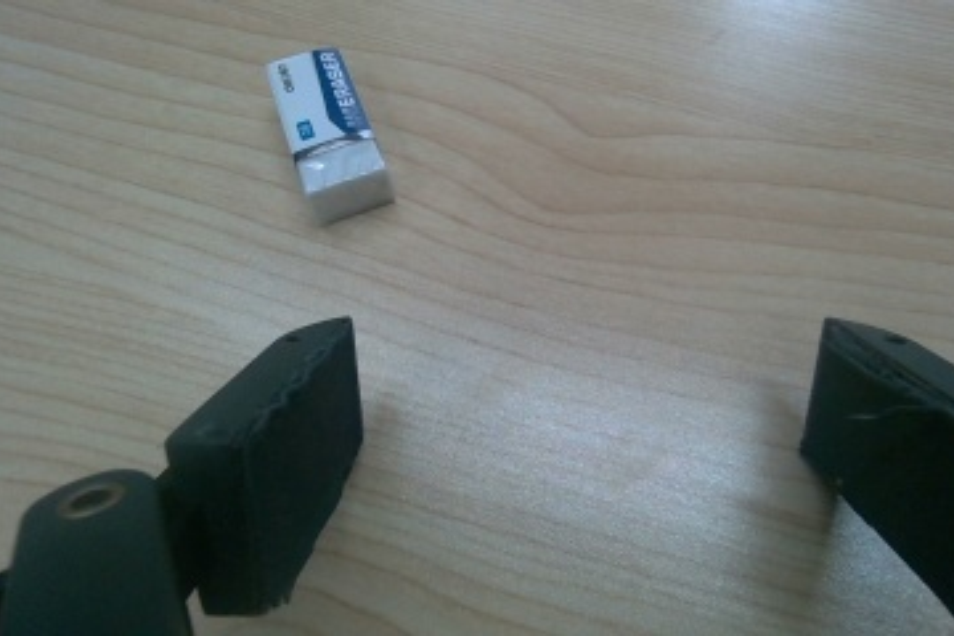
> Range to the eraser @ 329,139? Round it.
12 centimeters
